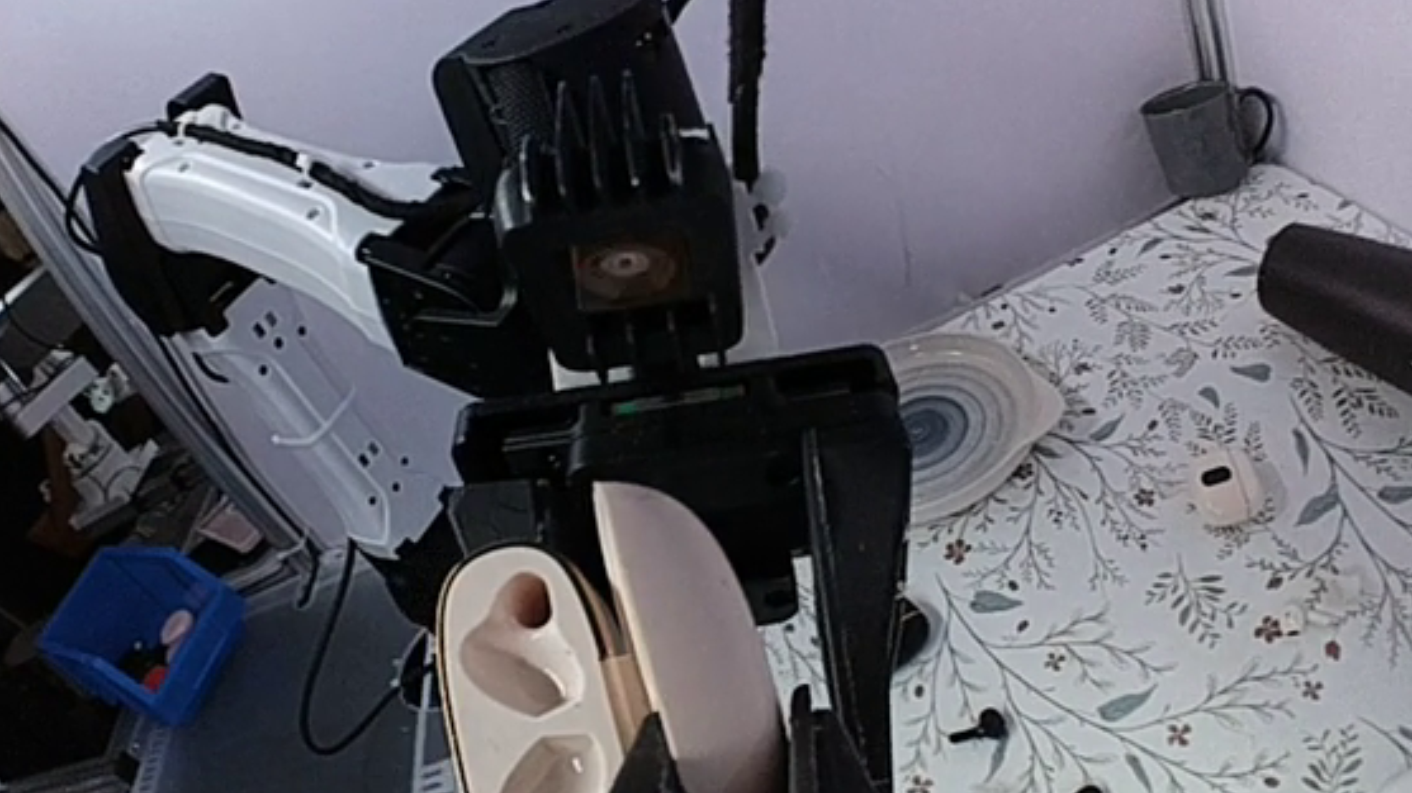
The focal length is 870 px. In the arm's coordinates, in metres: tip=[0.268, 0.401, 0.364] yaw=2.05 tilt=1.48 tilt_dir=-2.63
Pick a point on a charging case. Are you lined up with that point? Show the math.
Charging case: at (556, 675)
Where the gripper would land if it went straight down: (742, 746)
Gap right in the image: about -0.023 m
Gap up in the image: about 0.012 m
Image right, in the arm's axes = (cos(yaw), sin(yaw)) = (cos(2.05), sin(2.05)) = (-0.461, 0.887)
Image up, in the arm's axes = (-sin(yaw), cos(yaw)) = (-0.887, -0.461)
Move = gap right * image right + gap up * image up = -0.023 * (-0.461, 0.887) + 0.012 * (-0.887, -0.461) = (0.000, -0.026) m
Goal = tip + move = (0.268, 0.401) + (0.000, -0.026) = (0.268, 0.375) m
Distance to move = sqrt(0.000^2 + (-0.026)^2) = 0.026 m
Lined up (within 0.02 m)? 0.026 >= 0.02, so no
